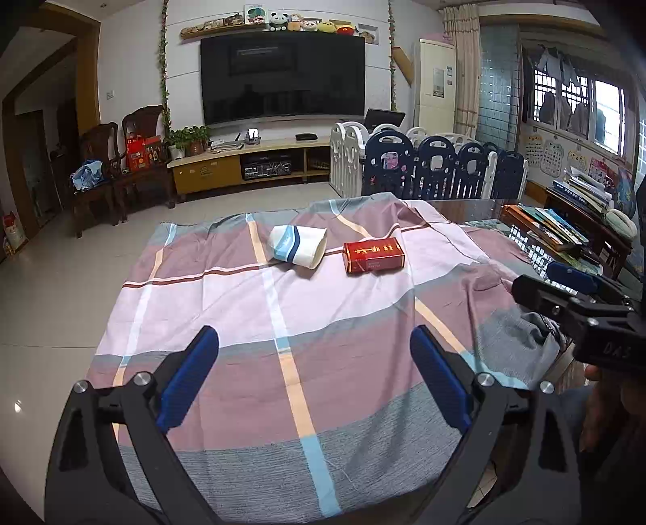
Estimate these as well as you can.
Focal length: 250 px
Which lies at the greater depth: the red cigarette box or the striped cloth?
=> the red cigarette box
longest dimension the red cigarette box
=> around 9.6 centimetres
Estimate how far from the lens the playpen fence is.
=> around 149.0 centimetres
